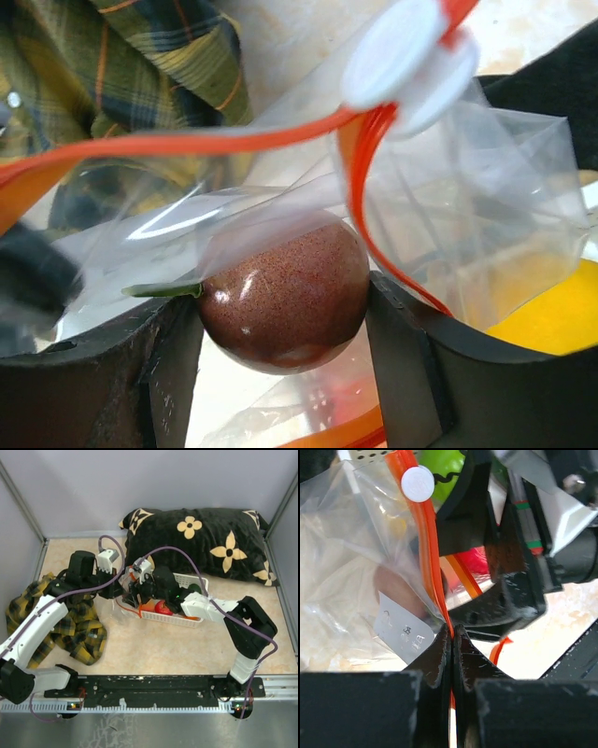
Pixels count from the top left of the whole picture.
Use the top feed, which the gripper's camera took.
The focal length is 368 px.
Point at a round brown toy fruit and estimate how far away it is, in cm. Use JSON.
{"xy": [280, 280], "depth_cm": 10.8}
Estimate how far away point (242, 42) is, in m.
0.392
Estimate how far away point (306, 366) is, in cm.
11.5
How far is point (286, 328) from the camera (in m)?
0.107
